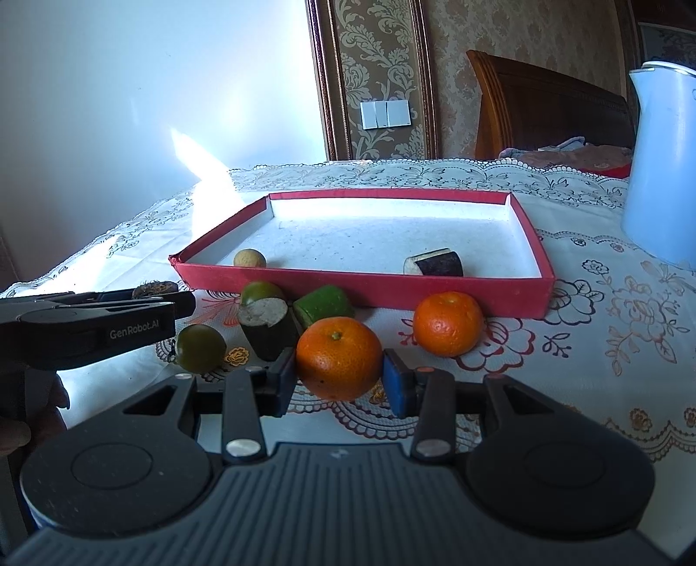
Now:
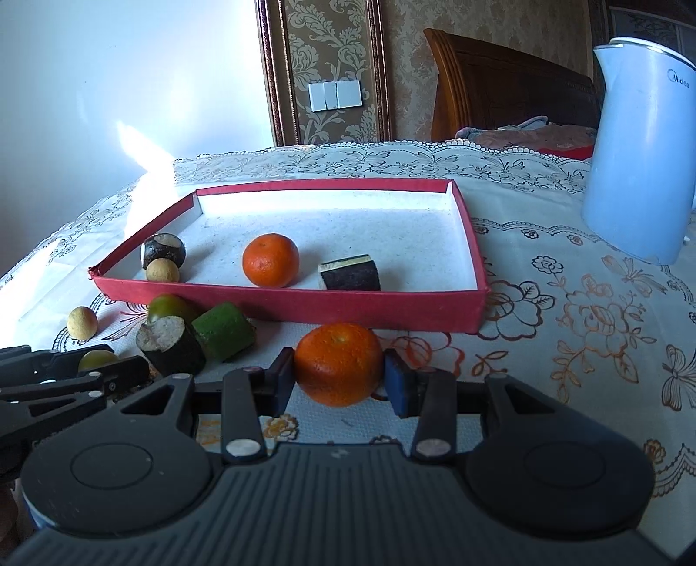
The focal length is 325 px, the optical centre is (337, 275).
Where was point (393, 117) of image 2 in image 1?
[439, 137]
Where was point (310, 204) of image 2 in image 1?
[381, 212]
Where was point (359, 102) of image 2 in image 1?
[408, 122]
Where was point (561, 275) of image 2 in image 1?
[608, 275]
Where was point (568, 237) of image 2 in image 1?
[611, 245]
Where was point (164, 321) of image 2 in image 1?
[263, 302]
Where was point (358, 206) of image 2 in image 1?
[426, 214]
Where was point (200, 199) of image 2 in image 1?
[273, 203]
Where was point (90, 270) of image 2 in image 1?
[171, 257]
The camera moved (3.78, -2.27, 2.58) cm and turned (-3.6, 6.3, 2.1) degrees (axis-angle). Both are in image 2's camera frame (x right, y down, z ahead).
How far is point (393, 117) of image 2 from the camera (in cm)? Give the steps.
Match in image 1: (439, 137)
Lens distortion: too large to triangulate
Depth by eye: about 106.9 cm
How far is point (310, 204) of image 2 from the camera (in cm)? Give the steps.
Match in image 1: (381, 212)
Lens distortion: small
Corrected for the turn = (381, 212) rotated by (3.6, -6.3, -2.1) degrees = (343, 190)
Disparity in x = 343 - 310 = 33 px
Pixels from centre = 343 - 337 = 6 px
Depth = (focal length * move right - pixels from centre * move ahead) / disparity = (325 * 3.78 - 6 * 2.58) / 33 = (1228.5 - 15.48) / 33 = 1213.02 / 33 = 36.8 cm
